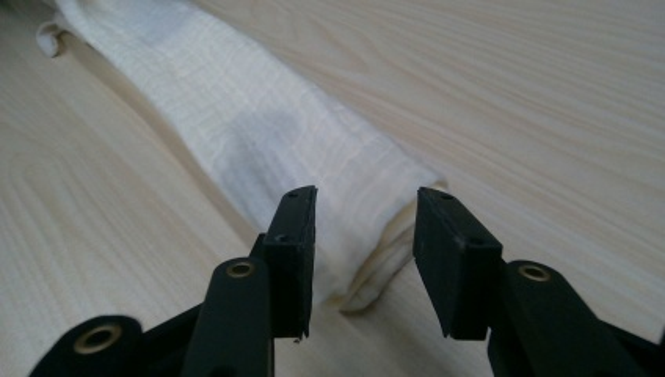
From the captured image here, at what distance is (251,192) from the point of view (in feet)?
0.44

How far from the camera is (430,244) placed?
8.4 cm

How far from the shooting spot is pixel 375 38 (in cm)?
21.7

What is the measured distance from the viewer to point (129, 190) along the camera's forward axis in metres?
0.17

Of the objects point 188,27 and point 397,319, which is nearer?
point 397,319

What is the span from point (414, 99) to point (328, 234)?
0.342 ft

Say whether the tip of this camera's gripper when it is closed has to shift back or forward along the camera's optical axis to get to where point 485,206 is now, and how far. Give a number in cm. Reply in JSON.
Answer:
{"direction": "forward", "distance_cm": 3.5}

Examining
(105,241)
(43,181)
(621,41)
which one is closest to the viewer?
(105,241)

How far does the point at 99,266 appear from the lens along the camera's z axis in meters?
0.14

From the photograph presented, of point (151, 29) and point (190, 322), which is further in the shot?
point (151, 29)

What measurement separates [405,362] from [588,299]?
7.2 centimetres

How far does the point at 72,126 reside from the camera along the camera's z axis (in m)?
0.19

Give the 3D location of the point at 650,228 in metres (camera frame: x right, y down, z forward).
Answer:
(0.128, 0.016, 0.137)

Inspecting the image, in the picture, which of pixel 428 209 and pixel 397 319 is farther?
pixel 397 319

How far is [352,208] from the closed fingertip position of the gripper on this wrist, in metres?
0.004

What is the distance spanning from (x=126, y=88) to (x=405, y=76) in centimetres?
16.9

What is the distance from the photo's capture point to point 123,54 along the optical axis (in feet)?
0.65

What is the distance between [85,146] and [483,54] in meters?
0.23

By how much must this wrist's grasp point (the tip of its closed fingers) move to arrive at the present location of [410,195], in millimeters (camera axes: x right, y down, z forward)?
(16, -4, -2)

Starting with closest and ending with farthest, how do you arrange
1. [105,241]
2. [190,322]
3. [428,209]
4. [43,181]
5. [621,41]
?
[190,322]
[428,209]
[105,241]
[43,181]
[621,41]

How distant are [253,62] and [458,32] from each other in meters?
0.13

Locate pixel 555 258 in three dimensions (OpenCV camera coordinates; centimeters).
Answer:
(8.8, 2.8, 13.3)

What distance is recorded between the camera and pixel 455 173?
0.16m

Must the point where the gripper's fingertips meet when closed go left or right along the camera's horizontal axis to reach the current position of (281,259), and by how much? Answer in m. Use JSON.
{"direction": "left", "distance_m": 0.019}

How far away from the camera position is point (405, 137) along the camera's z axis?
0.17 metres

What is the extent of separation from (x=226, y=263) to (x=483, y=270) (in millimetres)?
52

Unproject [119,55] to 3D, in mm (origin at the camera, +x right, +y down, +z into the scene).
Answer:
(-123, -77, 196)
